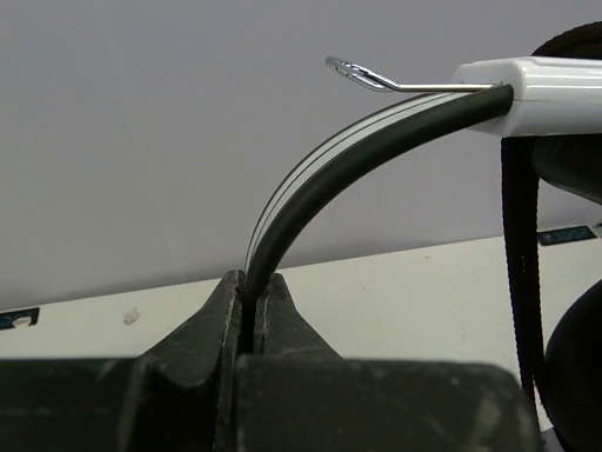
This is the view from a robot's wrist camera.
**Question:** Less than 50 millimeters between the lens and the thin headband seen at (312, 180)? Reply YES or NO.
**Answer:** NO

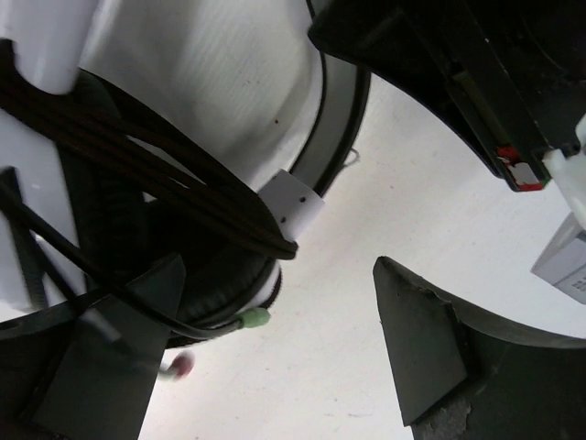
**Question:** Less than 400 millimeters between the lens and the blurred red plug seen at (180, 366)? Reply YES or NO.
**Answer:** YES

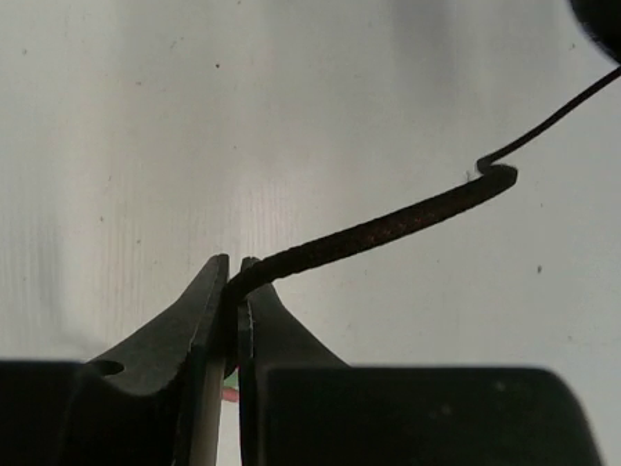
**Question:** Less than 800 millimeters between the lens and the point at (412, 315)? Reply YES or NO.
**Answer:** YES

